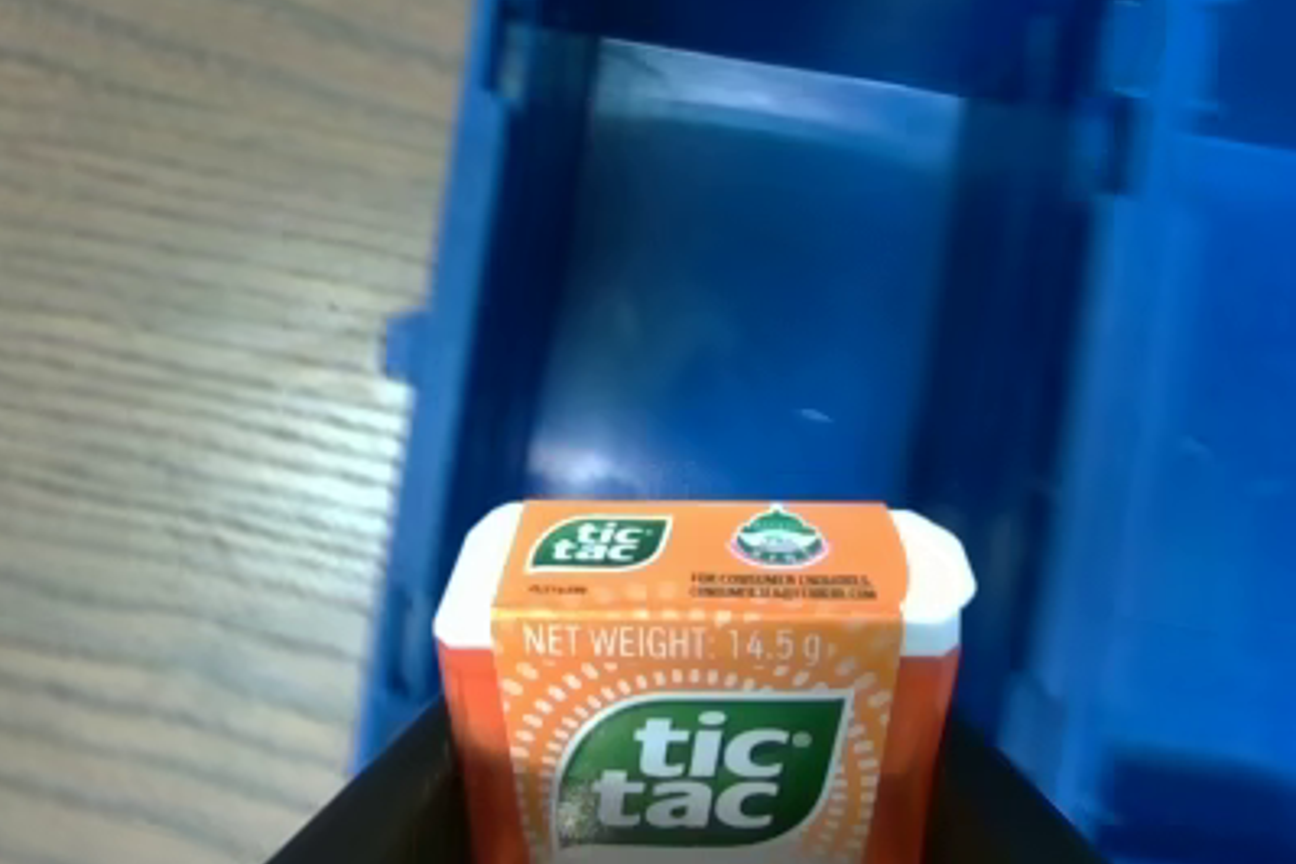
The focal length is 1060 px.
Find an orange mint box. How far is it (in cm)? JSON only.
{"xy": [703, 648], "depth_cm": 6.8}
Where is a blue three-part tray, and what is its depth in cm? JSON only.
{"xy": [1070, 212], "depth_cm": 15.9}
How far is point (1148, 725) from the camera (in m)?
0.226
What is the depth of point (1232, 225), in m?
0.230
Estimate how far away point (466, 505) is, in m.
0.159
